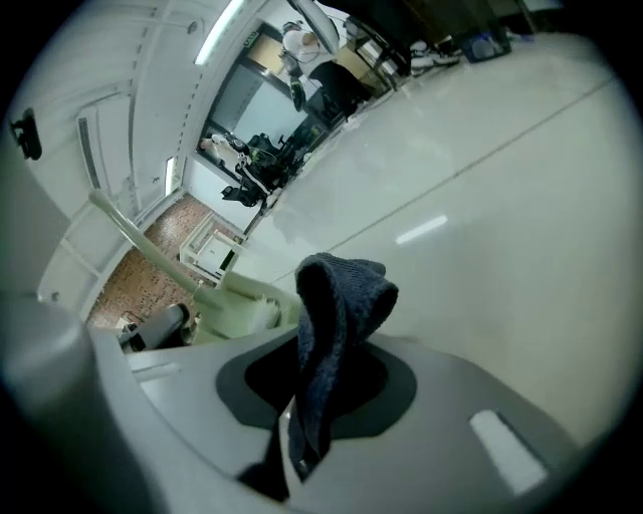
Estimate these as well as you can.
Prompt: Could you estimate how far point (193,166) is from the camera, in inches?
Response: Roughly 116.4in from the viewpoint.

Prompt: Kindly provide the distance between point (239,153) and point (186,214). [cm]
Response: Roughly 328.3cm in a straight line.

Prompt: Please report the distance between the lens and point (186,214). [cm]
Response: Looks like 337.7cm.

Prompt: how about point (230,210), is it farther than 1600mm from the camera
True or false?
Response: True.

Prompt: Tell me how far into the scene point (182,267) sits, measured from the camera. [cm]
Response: Point (182,267) sits about 290.3cm away.

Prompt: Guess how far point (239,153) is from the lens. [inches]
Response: 64.2in.

